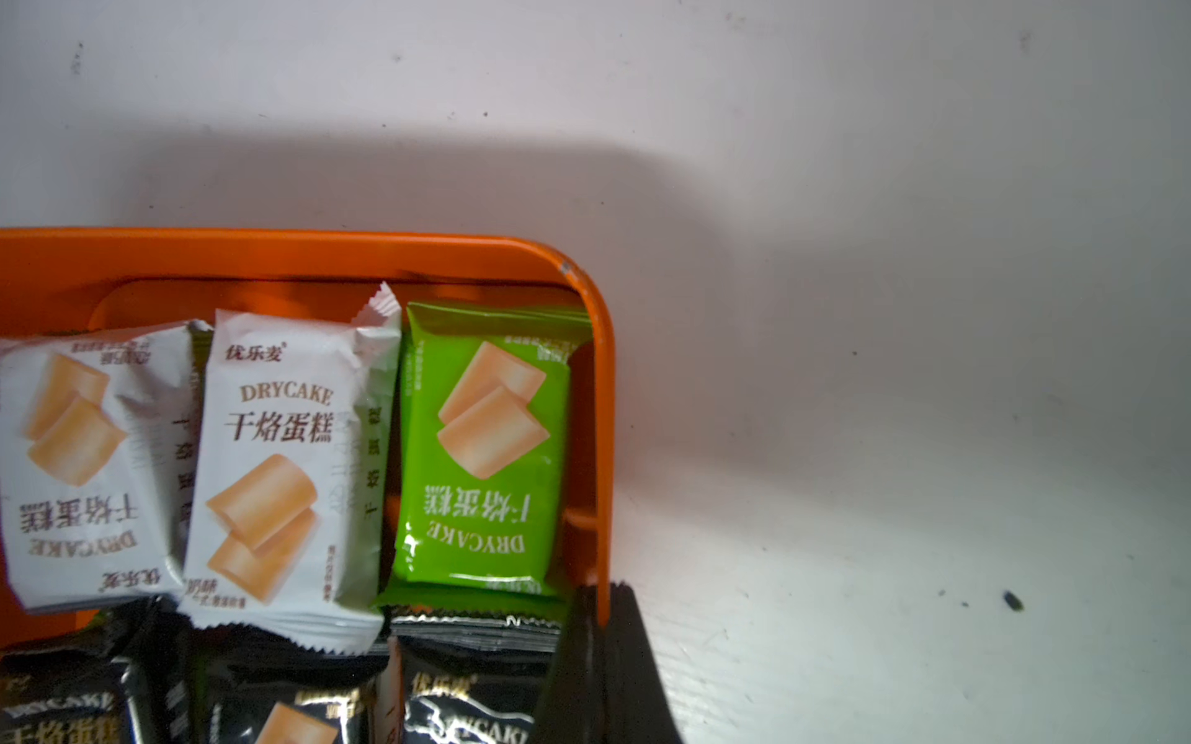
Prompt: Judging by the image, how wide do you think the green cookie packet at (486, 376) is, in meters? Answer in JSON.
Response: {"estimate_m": 0.039}

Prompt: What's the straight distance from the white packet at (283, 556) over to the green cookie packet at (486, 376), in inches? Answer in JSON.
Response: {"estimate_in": 2.4}

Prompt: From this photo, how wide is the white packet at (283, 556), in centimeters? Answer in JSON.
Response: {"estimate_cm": 4.2}

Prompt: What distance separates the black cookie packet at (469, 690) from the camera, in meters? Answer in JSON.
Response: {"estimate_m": 0.098}

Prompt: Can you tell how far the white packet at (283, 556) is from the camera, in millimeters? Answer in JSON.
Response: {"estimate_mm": 95}

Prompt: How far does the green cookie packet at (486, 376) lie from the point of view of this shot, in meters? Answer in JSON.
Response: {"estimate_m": 0.096}

